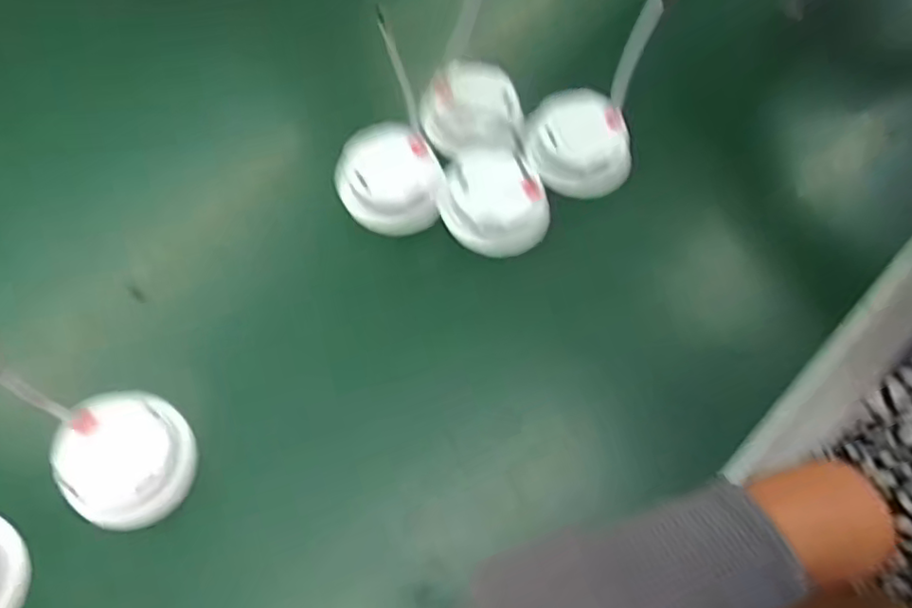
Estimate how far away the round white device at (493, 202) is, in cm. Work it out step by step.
Edges: (437, 202), (549, 203)
Physical span ≈ 7.5 cm
Span in the image = sqrt((549 - 437)^2 + (203 - 202)^2) = 112 px
Focal length ≈ 630 px
Depth = focal length * physical span / span in the image = 630 * 7.5 / 112 = 42.2 cm
